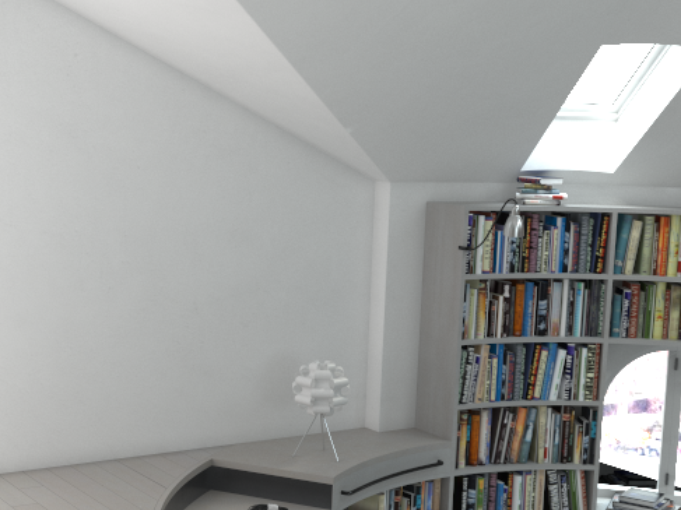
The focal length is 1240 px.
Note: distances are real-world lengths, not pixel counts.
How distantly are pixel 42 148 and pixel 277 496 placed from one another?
2.18m

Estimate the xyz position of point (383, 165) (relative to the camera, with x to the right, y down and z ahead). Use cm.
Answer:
(23, -50, 697)

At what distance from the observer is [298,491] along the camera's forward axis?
253 inches

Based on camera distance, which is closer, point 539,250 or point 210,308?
point 210,308

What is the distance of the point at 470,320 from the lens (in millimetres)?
7272

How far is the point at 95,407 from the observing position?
20.9 feet

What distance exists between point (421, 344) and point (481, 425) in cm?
59

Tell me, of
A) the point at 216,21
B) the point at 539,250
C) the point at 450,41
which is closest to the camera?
the point at 216,21

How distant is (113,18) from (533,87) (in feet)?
7.26

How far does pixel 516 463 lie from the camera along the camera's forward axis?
7.55 meters

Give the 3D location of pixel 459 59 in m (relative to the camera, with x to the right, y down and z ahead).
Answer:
(0.56, -0.94, 6.08)

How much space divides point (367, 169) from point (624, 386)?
16954mm

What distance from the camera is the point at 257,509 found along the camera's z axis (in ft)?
20.5

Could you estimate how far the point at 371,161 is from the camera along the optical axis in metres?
6.88

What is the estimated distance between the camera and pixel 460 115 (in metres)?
6.67

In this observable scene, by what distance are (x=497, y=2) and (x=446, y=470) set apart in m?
2.85

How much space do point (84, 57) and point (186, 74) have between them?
59 cm

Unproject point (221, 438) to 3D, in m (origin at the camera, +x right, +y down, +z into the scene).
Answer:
(-0.66, 1.02, 6.87)

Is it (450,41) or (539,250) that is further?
(539,250)

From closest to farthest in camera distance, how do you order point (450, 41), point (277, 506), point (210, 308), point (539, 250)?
point (450, 41) → point (277, 506) → point (210, 308) → point (539, 250)

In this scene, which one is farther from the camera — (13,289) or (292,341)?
(292,341)

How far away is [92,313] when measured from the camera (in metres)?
6.31

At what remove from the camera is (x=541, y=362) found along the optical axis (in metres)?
7.47
